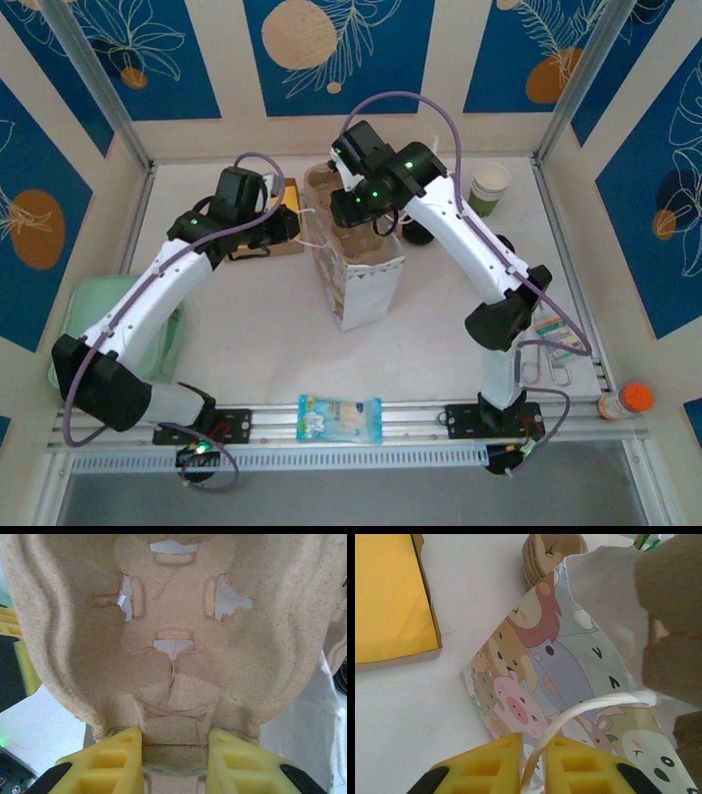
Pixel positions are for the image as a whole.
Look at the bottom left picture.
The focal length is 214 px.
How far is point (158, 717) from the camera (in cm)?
9.2
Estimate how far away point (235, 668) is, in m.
0.100
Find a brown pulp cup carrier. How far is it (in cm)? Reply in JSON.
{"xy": [173, 626], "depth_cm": 11.3}
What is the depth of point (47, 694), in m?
0.415
